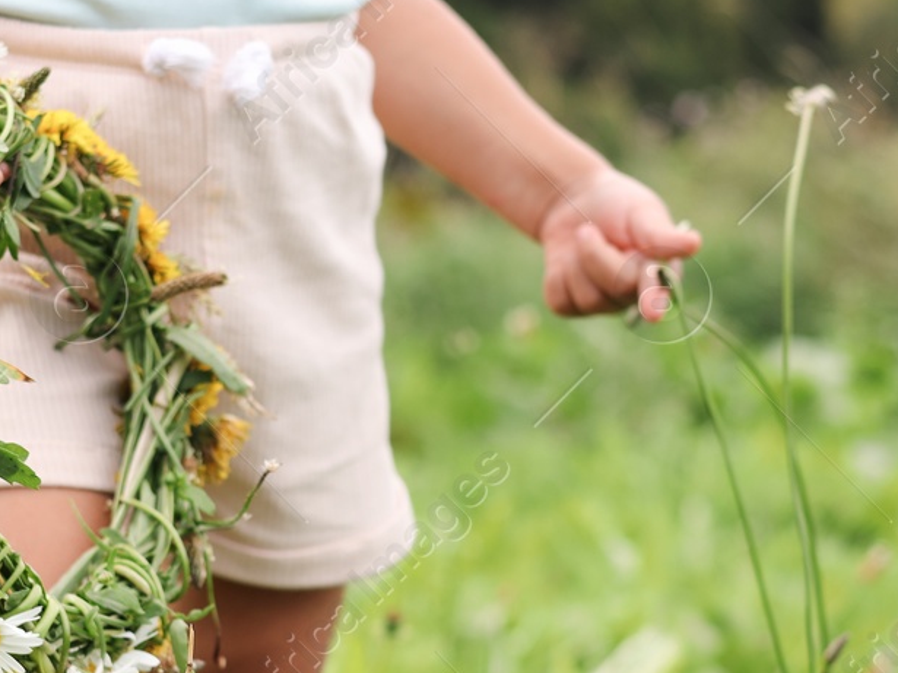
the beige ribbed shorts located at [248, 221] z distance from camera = 951 millimetres
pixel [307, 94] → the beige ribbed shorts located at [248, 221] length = 51 millimetres
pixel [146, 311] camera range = 902 millimetres
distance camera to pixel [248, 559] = 978 millimetres
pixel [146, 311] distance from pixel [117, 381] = 38 millimetres
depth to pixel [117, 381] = 931 millimetres
